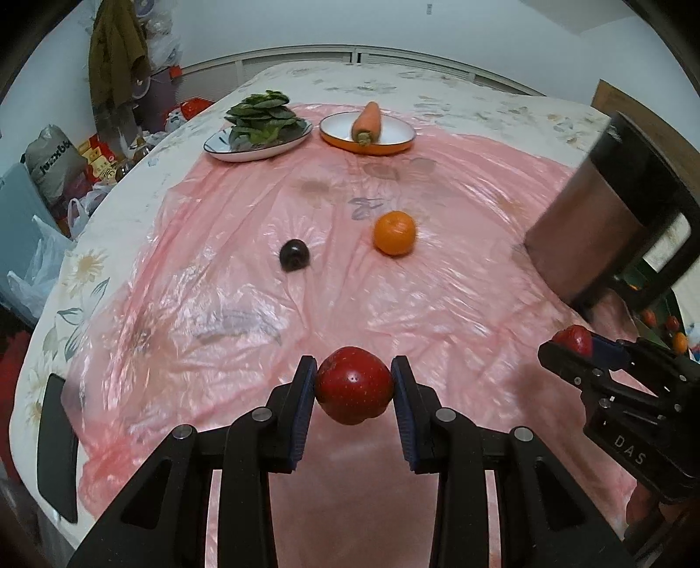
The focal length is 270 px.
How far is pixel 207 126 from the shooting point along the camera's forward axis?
46.0 centimetres

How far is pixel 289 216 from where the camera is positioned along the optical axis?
0.271m

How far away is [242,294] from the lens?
0.218 meters

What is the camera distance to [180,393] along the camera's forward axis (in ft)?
0.542

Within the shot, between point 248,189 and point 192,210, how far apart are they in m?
0.074

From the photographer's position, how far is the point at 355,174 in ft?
1.091

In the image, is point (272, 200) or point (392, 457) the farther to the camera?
point (272, 200)

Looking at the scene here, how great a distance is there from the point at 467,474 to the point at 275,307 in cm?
19.3

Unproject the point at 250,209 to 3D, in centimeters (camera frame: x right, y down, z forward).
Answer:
(-11.2, -9.4, 27.2)

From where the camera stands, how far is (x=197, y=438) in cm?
6.4

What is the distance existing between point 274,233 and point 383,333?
145 millimetres

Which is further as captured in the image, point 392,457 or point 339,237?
point 339,237

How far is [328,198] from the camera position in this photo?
0.294 metres

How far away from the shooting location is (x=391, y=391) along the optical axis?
0.343 ft

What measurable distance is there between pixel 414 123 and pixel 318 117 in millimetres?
195

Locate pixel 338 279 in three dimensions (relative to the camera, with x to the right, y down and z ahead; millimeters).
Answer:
(-11, -13, 239)

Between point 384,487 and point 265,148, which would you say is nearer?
point 384,487

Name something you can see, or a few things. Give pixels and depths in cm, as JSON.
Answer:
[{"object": "dark plum", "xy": [294, 256], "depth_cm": 23.2}, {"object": "red apple", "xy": [353, 385], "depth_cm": 9.8}, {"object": "pink plastic sheet", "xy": [438, 306], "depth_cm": 22.6}, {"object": "orange", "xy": [394, 233], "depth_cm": 24.5}, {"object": "carrot", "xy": [368, 122], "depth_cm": 36.0}, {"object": "orange-rimmed plate", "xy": [394, 140], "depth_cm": 40.3}]
